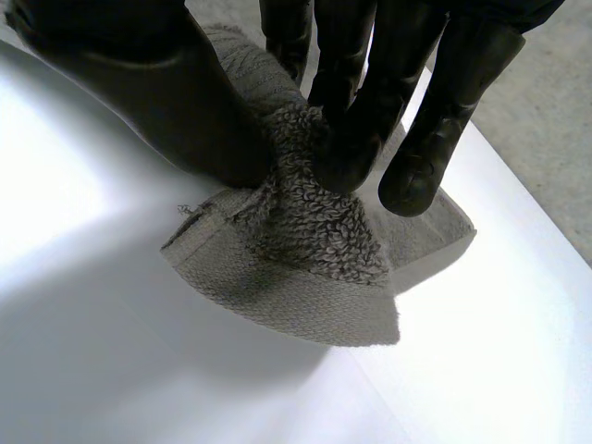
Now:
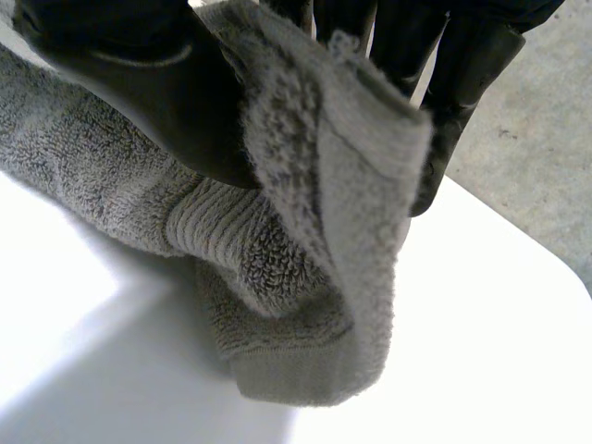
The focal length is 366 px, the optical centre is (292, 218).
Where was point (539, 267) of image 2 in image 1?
[591, 304]
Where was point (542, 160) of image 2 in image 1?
out of view
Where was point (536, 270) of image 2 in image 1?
[586, 306]
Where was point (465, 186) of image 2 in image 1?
[541, 202]
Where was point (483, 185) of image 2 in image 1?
[561, 206]
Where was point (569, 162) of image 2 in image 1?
out of view
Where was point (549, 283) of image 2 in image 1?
out of view
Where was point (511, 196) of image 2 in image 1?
[587, 225]
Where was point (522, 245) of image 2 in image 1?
[580, 277]
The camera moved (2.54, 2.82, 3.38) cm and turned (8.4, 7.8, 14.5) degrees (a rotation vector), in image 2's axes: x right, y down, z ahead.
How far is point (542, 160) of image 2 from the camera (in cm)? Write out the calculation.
Match in image 1: out of view, so can't triangulate
Depth ≈ 56.6 cm
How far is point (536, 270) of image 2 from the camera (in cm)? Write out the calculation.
Match in image 1: (586, 306)
Lens distortion: small
Without the rotation = (586, 306) rotated by (-8.4, -7.8, -14.5) degrees = (537, 286)
Shift in y = 286 − 270 = 16 px
Pixels from centre = 286 − 218 = 68 px
Depth = (focal length × move down − pixels from centre × move ahead) / shift = (366 × 2.82 − 68 × 3.38) / 16 = (1032.12 − 229.84) / 16 = 802.28 / 16 = 50.1 cm
